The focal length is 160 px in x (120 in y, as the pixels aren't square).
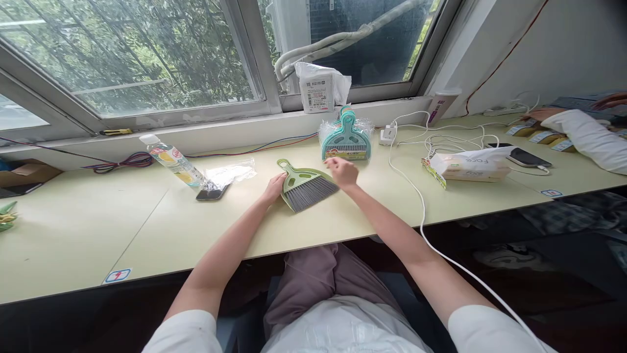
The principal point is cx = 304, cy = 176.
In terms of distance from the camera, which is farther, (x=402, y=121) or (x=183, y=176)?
(x=402, y=121)

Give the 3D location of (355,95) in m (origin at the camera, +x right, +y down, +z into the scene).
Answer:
(0.253, -0.538, 0.776)

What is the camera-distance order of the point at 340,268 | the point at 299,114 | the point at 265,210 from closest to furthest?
the point at 265,210
the point at 340,268
the point at 299,114

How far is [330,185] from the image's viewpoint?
1.499 ft

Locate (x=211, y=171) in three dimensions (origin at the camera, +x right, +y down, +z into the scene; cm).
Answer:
(-32.8, -2.5, 54.5)

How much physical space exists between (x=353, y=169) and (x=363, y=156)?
0.620ft

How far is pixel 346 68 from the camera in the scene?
1.245 m

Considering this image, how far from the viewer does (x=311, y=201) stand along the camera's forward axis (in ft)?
1.377

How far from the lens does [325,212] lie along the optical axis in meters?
0.402

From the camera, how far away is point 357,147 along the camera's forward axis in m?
0.530

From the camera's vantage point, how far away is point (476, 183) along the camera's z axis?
16.94 inches

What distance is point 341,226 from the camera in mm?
380

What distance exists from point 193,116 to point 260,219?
643 mm

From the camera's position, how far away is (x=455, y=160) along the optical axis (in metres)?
0.425

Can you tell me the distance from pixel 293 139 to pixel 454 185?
22.78 inches

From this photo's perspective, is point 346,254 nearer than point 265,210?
No

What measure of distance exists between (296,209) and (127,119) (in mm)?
808

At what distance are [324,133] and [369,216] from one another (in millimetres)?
366

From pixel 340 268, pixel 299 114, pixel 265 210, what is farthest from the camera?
pixel 299 114

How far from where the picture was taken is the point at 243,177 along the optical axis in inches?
20.19

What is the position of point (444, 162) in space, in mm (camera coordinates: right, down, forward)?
(391, -55, 434)

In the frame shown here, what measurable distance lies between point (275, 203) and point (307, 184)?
11.2 cm
